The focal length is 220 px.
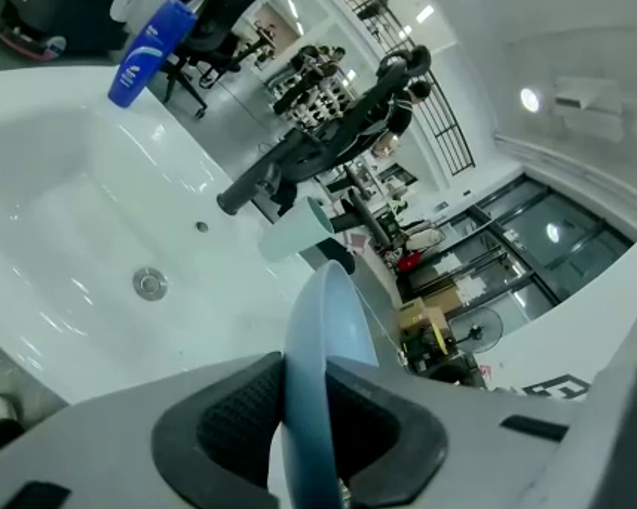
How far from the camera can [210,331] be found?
0.35 meters

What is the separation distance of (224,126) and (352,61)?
455.5 cm

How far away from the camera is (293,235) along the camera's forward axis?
364 mm

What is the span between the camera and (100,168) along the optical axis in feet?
0.78

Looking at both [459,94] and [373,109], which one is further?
[459,94]

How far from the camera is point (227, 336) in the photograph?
37.2 centimetres

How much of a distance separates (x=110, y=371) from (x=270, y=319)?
0.953 ft

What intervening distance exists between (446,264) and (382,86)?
4781 millimetres

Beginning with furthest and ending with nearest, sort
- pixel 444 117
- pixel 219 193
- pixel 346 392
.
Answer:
pixel 444 117, pixel 219 193, pixel 346 392

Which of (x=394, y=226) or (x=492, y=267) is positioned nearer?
(x=492, y=267)

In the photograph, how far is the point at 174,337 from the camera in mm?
297

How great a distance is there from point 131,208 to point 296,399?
0.37 meters

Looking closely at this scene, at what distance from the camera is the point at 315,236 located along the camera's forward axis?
365 mm

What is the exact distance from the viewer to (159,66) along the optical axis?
0.21 meters

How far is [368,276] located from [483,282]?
248.5cm

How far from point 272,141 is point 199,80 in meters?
1.31

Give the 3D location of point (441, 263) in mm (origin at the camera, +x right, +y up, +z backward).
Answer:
(2692, -203, -4666)

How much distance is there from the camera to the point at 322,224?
0.40 meters

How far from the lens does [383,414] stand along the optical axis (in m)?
0.07

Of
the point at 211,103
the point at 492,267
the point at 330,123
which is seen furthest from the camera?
the point at 492,267

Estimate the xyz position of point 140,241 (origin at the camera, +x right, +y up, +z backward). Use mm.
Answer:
(-283, 20, -293)

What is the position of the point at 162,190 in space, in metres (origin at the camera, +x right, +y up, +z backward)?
(-0.239, 0.099, -0.290)
